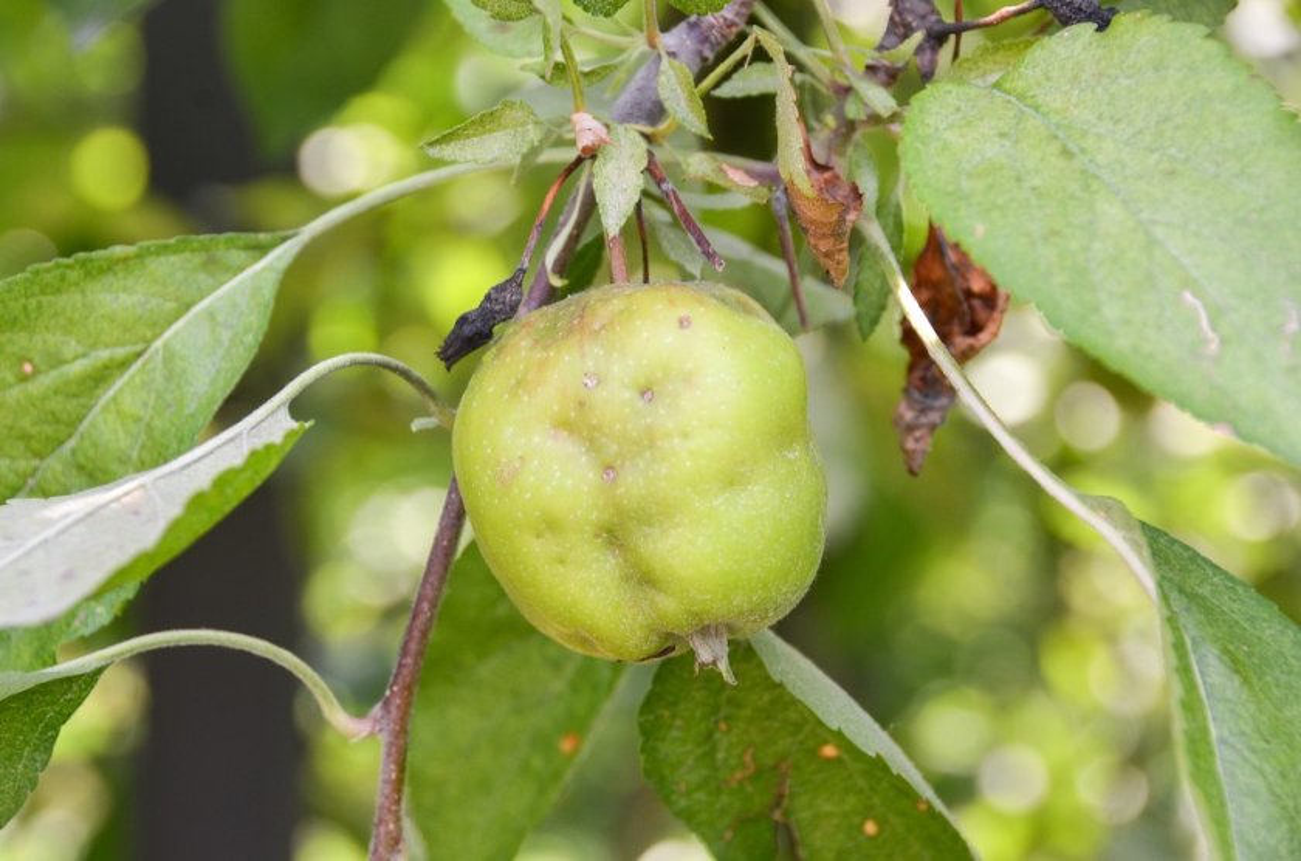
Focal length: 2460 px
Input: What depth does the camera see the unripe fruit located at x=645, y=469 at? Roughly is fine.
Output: Maybe 28 centimetres.
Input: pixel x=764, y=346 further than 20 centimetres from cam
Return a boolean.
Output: True
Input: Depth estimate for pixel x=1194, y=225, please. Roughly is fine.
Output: The camera is 27 centimetres from pixel x=1194, y=225.
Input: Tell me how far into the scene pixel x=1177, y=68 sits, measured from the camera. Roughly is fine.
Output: Roughly 28 centimetres from the viewpoint.
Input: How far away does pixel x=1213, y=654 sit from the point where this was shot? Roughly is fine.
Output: About 28 centimetres from the camera.
